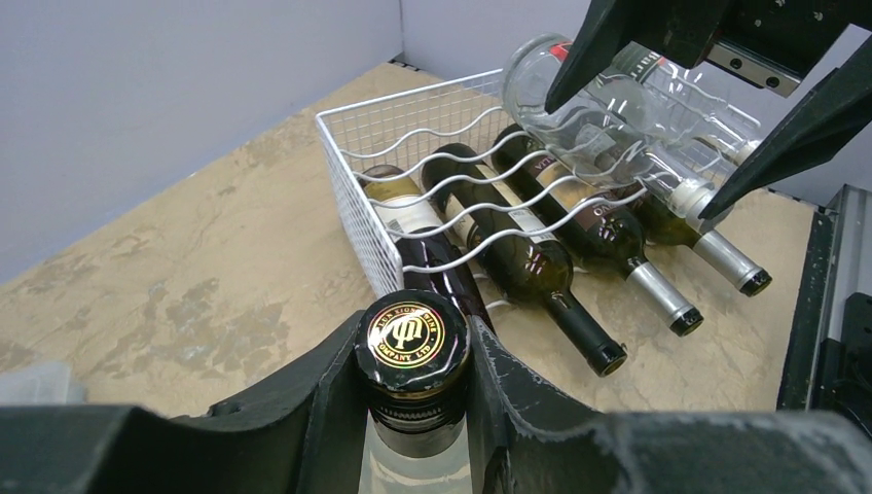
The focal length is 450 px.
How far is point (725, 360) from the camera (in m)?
0.411
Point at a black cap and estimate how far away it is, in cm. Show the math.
Location: (412, 333)
Opposite edges: (362, 374), (464, 374)
Size in pixels = 464 - 362 = 102 px
Real size ≈ 2.4 cm
Depth = focal length · real size / size in pixels = 450 · 2.4 / 102 = 10.6 cm
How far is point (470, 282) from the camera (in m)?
0.395
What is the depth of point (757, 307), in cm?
45.1
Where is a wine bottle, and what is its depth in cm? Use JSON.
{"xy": [431, 251], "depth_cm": 39.7}
